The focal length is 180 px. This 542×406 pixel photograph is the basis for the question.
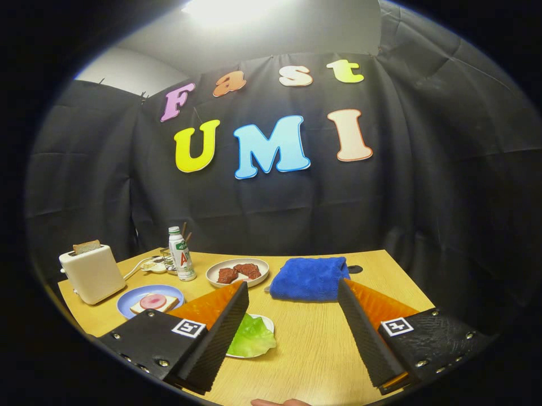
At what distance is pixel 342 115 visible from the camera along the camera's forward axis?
0.724 meters

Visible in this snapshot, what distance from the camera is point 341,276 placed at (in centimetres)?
36.6

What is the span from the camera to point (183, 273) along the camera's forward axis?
0.525 metres

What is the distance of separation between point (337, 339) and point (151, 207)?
1.191m

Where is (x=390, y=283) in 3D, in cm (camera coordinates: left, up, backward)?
(-29.0, -22.8, -34.3)

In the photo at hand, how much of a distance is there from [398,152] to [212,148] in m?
0.907

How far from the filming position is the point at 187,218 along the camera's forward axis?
948mm

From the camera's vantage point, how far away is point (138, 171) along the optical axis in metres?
1.005

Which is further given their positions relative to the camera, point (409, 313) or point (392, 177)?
point (392, 177)

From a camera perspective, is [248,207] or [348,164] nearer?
[348,164]

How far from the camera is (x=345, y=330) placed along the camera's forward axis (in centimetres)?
23.5

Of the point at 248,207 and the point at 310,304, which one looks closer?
the point at 310,304

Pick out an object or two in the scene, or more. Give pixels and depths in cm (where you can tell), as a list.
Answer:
- blue plate (126, 301)
- leafy greens (252, 337)
- folded blue towel (310, 278): 38.7 cm
- bottle (181, 255): 52.5 cm
- white toaster (91, 273)
- wooden table (315, 349)

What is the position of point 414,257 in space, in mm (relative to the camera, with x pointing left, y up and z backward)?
(-609, -270, -586)

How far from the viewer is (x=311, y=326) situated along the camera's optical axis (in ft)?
0.888

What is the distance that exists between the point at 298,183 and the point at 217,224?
18.29 inches

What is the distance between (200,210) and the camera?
0.929 metres

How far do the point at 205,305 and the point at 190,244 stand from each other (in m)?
0.967
